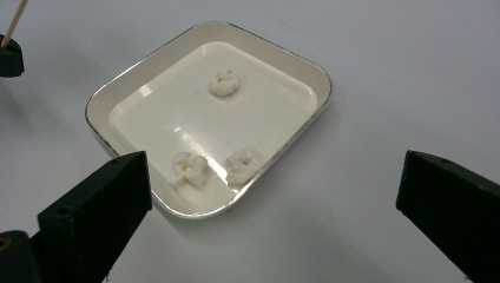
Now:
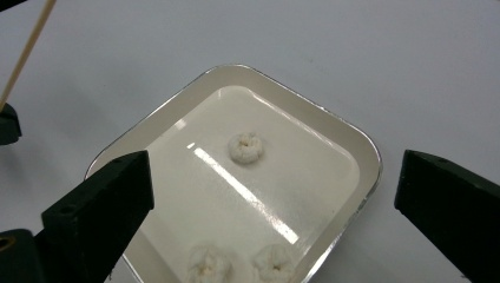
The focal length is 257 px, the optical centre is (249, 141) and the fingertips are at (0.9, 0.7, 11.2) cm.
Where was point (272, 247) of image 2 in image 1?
[243, 150]
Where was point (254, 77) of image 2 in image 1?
[233, 32]
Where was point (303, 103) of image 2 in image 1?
[272, 48]
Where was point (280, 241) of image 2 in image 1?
[249, 146]
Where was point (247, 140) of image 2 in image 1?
[225, 77]
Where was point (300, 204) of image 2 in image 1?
[267, 123]
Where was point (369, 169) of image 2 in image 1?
[322, 93]
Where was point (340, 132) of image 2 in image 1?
[301, 70]
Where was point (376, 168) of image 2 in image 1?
[328, 90]
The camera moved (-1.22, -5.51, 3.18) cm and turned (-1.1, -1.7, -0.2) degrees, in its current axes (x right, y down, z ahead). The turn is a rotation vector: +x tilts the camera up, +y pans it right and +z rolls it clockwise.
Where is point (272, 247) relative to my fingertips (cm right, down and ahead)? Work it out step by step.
Match in image 1: (243, 150)
Lens distortion: small
With the camera's turn undone = (243, 150) rotated by (1.1, 1.7, 0.2) degrees = (251, 145)
Disparity in y = 145 - 247 = -102 px
Pixels from centre = 145 - 141 = 4 px
Depth = (focal length * move down - pixels from centre * move ahead) / disparity = (257 * (-5.51) - 4 * 3.18) / (-102) = (-1416.07 - 12.72) / (-102) = -1428.79 / (-102) = 14.0 cm
Right of the camera = (x - centre x) * depth / focal length = (272 - 249) * 14.0 / 257 = 1.3 cm
Down from the camera = (y - centre y) * depth / focal length = (247 - 141) * 14.0 / 257 = 5.8 cm
Offset = (right, down, depth) - fingertips = (1.3, 5.8, 14.0) - (0.9, 0.7, 11.2) = (0.4, 5.1, 2.8) cm
Would the fingertips close on that exact spot? no
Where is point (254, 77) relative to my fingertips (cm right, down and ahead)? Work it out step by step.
Match in image 1: (233, 32)
Lens distortion: small
With the camera's turn undone = (233, 32) rotated by (1.1, 1.7, 0.2) degrees = (241, 26)
Disparity in y = 26 - 77 = -51 px
Pixels from centre = 26 - 141 = -115 px
Depth = (focal length * move down - pixels from centre * move ahead) / disparity = (257 * (-5.51) - (-115) * 3.18) / (-51) = (-1416.07 - (-365.7)) / (-51) = -1050.37 / (-51) = 20.6 cm
Right of the camera = (x - centre x) * depth / focal length = (254 - 249) * 20.6 / 257 = 0.4 cm
Down from the camera = (y - centre y) * depth / focal length = (77 - 141) * 20.6 / 257 = -5.1 cm
Offset = (right, down, depth) - fingertips = (0.4, -5.1, 20.6) - (0.9, 0.7, 11.2) = (-0.5, -5.8, 9.4) cm
Would the fingertips close on that exact spot? no
